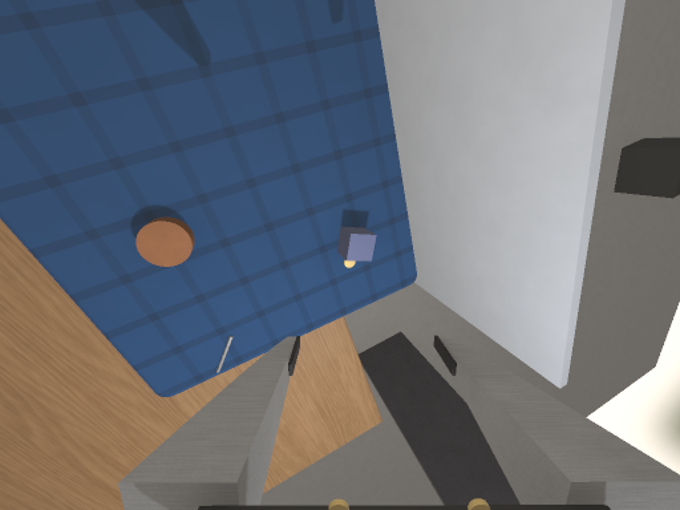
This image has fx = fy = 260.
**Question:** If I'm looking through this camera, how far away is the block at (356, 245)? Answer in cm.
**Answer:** 35.3 cm.

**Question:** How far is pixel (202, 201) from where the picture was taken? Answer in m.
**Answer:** 0.306 m.

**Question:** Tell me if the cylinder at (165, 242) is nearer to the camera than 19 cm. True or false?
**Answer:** False.

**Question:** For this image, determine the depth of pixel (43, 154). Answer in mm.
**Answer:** 248 mm.

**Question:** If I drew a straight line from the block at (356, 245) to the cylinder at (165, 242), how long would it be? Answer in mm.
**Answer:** 224 mm.

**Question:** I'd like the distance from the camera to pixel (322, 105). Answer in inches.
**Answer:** 12.4 in.

